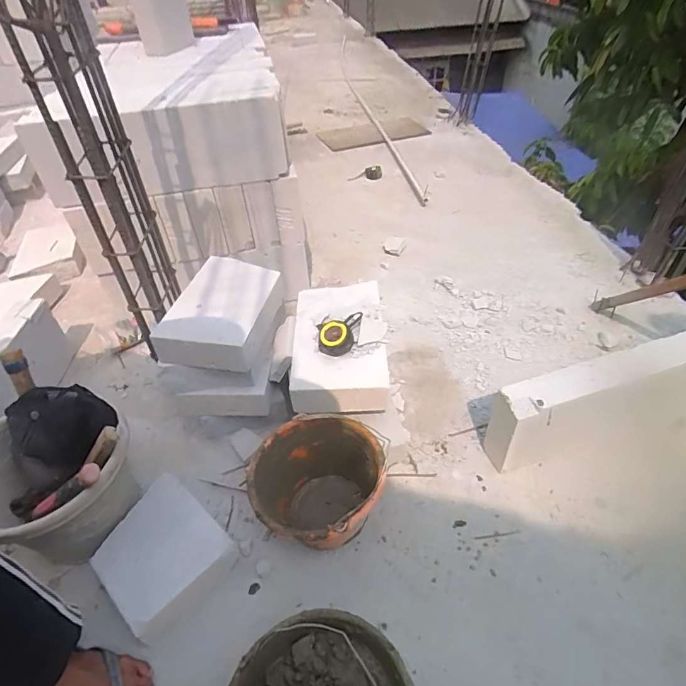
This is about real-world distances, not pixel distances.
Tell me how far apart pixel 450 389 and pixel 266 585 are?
614mm

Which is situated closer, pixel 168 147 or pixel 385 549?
pixel 385 549

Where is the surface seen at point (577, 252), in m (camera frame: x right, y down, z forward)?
(0.802, -0.309, 1.553)

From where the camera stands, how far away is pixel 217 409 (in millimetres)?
999

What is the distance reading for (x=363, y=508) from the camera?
0.749 metres

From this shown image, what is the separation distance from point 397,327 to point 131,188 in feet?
2.514

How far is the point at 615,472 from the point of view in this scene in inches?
36.00

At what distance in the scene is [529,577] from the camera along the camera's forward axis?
797 mm

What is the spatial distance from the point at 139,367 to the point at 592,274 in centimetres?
140.3

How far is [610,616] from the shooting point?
2.427 ft

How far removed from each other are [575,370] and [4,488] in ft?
3.687

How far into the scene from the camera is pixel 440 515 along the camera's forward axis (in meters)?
0.901

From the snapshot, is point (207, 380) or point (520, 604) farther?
point (207, 380)

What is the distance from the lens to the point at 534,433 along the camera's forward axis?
89.3cm

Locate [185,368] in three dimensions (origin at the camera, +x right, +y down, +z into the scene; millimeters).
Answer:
(-332, 55, 949)

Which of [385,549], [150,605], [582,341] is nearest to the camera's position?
[150,605]

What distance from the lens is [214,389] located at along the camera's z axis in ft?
3.211

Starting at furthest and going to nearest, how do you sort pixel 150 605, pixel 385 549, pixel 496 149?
pixel 496 149 > pixel 385 549 > pixel 150 605

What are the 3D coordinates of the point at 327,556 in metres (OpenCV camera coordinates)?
(-0.030, 0.404, 0.849)

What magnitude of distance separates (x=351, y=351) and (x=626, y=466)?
60.3cm

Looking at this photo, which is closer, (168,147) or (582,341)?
(168,147)

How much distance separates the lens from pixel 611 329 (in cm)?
122.8

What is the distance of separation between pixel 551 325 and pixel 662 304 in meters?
0.342
